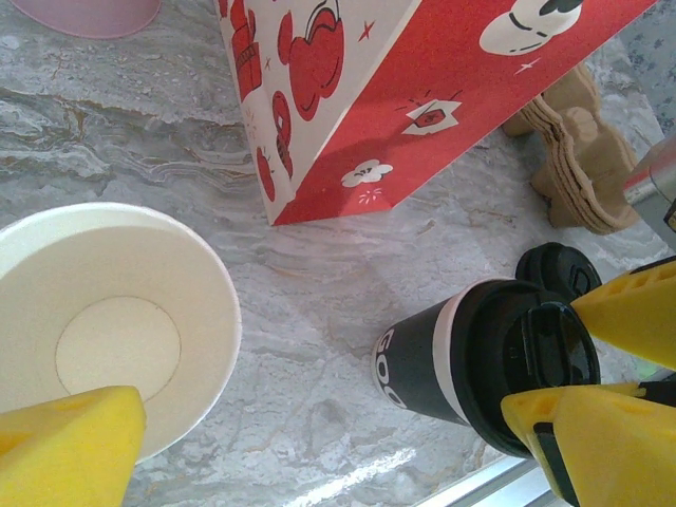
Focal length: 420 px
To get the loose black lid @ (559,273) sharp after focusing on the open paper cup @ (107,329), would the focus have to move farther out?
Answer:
yes
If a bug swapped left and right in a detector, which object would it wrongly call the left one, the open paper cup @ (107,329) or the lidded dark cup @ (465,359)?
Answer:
the lidded dark cup
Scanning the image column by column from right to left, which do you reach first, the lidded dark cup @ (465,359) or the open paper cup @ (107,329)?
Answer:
the lidded dark cup
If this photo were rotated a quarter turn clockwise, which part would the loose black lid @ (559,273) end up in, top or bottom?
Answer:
bottom
